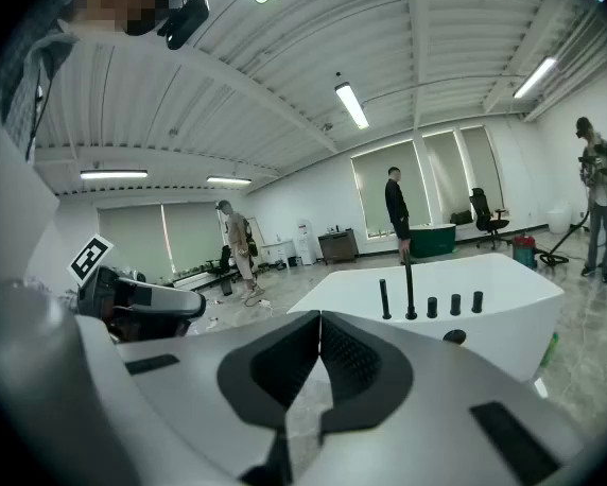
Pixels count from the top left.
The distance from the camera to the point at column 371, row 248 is 384.0cm.
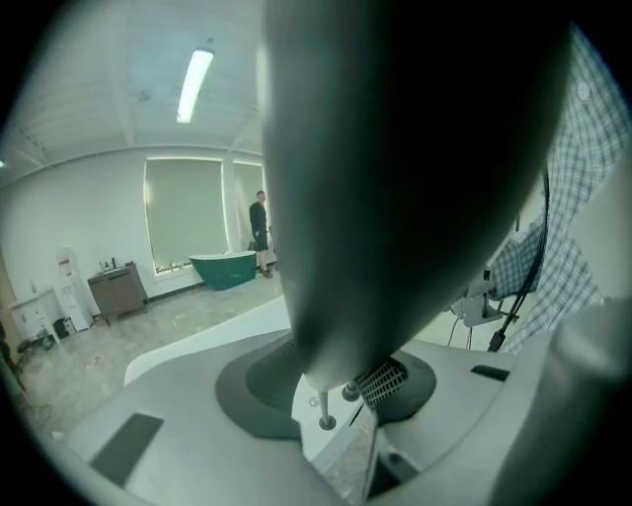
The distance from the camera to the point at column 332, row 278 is 6.9cm.
